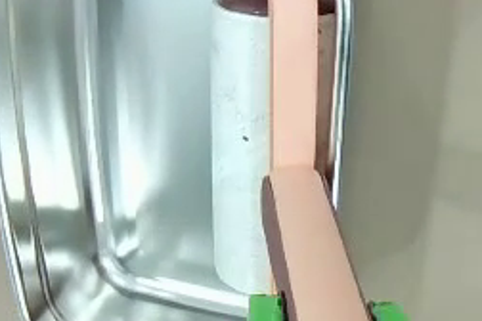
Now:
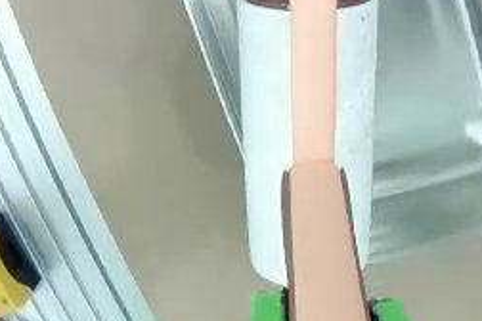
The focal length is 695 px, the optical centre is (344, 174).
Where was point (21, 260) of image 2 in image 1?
out of view
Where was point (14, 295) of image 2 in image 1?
out of view
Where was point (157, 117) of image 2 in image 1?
out of view
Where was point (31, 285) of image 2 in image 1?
out of view
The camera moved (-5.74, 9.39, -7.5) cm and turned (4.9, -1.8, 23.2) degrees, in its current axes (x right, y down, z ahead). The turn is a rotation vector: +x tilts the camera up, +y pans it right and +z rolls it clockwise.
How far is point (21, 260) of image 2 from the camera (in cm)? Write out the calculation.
Same point in image 1: out of view, so can't triangulate
Depth: about 58.1 cm
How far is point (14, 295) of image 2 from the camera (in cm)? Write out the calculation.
Same point in image 1: out of view, so can't triangulate
Depth: about 55.6 cm
